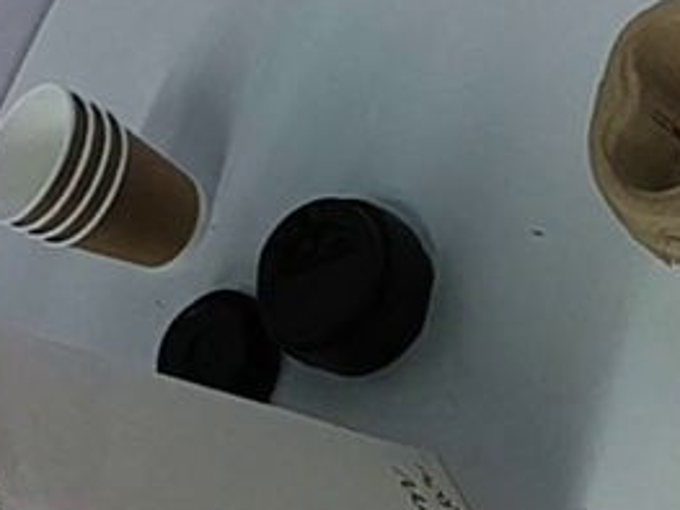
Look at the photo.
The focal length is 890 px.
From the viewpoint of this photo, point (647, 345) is 39.1cm away.
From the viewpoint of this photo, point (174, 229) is 55.3cm away.
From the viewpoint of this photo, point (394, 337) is 45.1cm away.
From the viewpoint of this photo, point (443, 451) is 43.2cm away.
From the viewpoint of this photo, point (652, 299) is 39.6cm away.
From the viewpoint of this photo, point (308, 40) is 58.1cm away.
